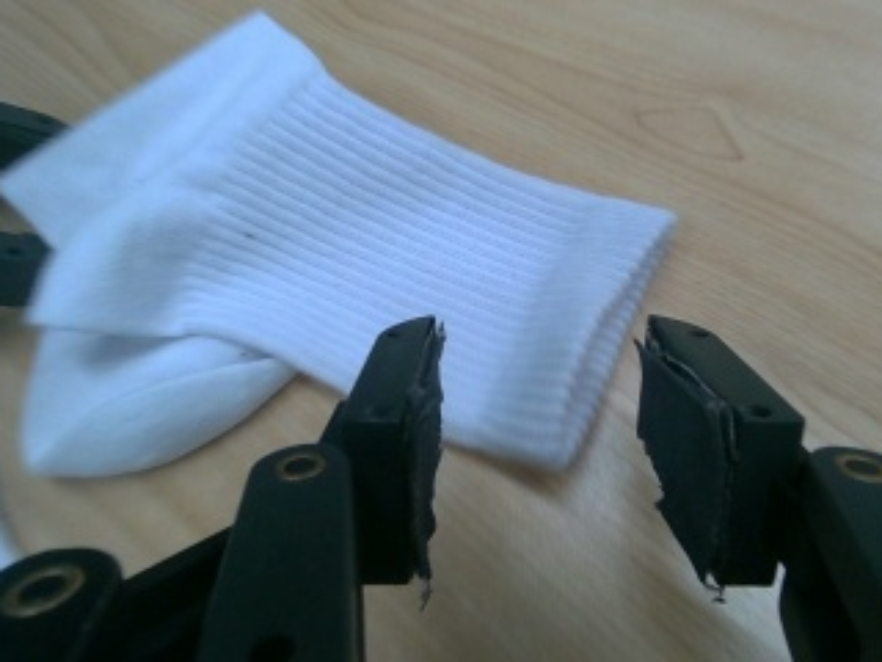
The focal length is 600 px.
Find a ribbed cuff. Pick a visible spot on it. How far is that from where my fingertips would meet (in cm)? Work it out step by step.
Where the fingertips would meet: at (537, 365), depth: about 11.2 cm
Ribbed cuff: at (527, 302), depth: about 14.3 cm
Ahead = object depth - fingertip depth = 14.3 - 11.2 = 3.1 cm
Right of the fingertips: about 0.0 cm
Down from the fingertips: about -1.3 cm
Total distance = sqrt(ahead^2 + right^2 + down^2) = sqrt(3.1^2 + 0.0^2 + (-1.3)^2) = 3.4 cm
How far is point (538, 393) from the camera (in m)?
0.132
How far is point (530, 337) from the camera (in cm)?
14.1
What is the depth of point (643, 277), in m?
0.144
